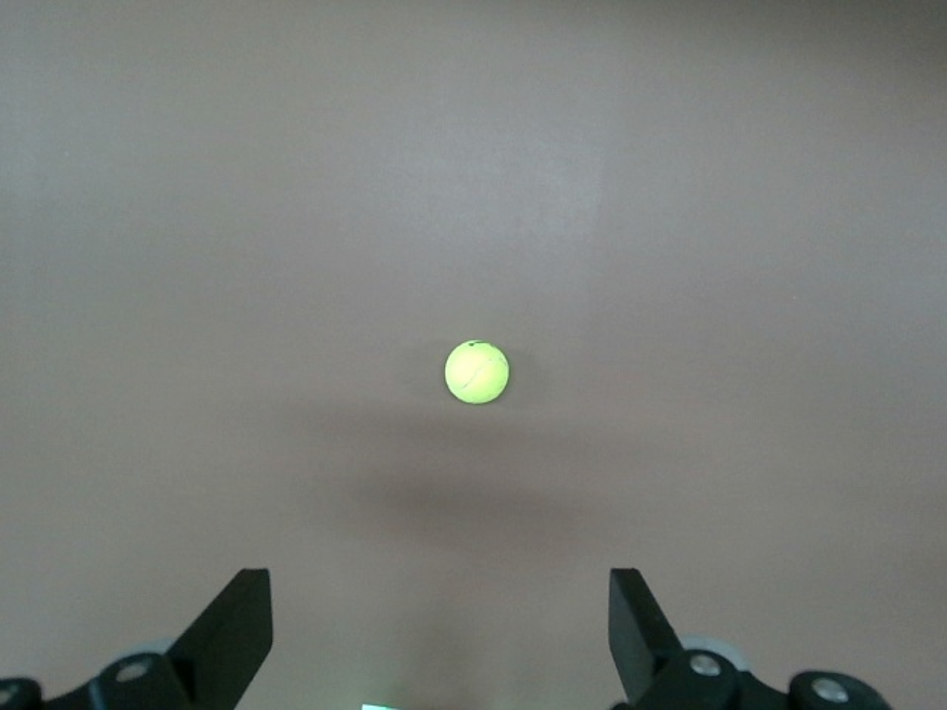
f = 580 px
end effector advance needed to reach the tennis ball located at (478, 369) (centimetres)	42.6
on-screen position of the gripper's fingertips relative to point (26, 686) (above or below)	above
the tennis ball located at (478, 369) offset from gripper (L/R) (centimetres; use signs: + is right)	1.0
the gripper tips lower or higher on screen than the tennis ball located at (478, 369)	lower
